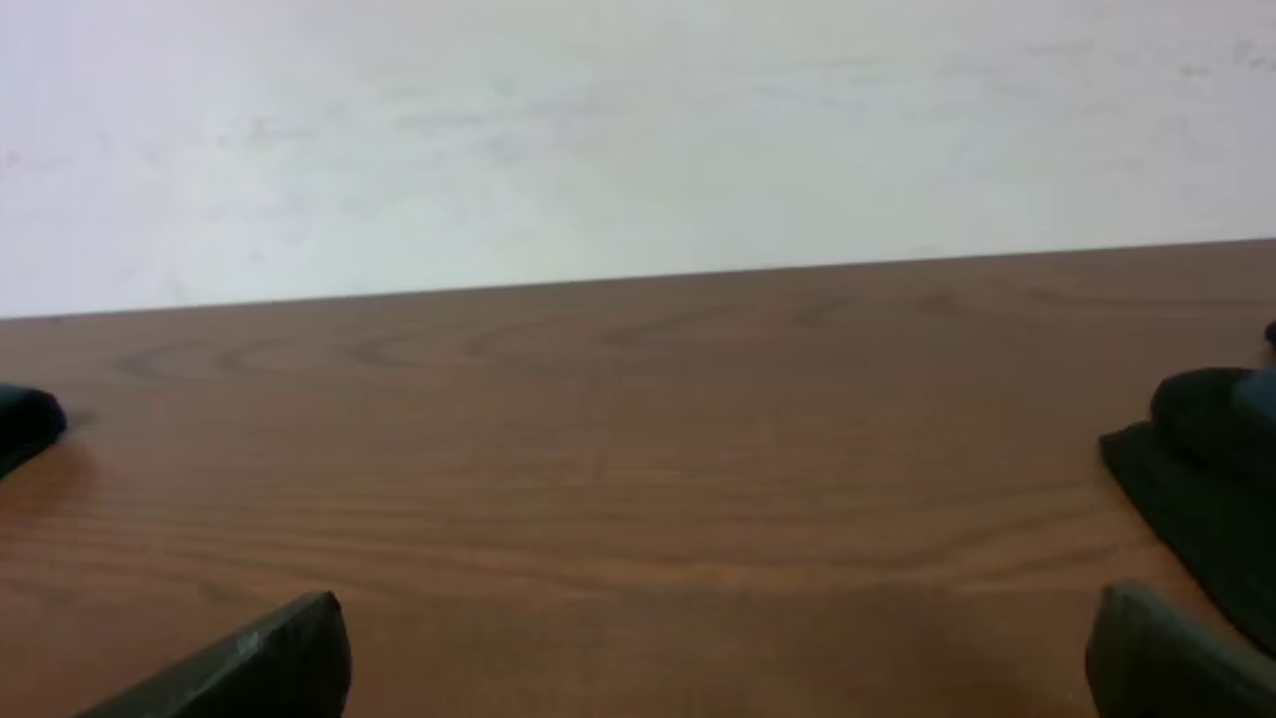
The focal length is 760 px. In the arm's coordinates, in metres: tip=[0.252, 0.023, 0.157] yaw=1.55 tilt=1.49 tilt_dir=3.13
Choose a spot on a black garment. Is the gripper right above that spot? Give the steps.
Black garment: pixel (1221, 491)
Going straight down, the gripper lands: below the image
Error right in the image ≈ 0.204 m
Error up in the image ≈ 0.196 m
Image right, in the arm's axes = (cos(yaw), sin(yaw)) = (cos(1.55), sin(1.55)) = (0.021, 1.000)
Image up, in the arm's axes = (-sin(yaw), cos(yaw)) = (-1.000, 0.021)
Move = error right × image right + error up × image up = 0.204 × (0.021, 1.000) + 0.196 × (-1.000, 0.021) = (-0.192, 0.208) m
New position = tip + move = (0.252, 0.023) + (-0.192, 0.208) = (0.060, 0.231) m
Length of the move = √((-0.192)² + 0.208²) = 0.283 m
Lined up (within 0.02 m)? 0.283 ≥ 0.02, so no
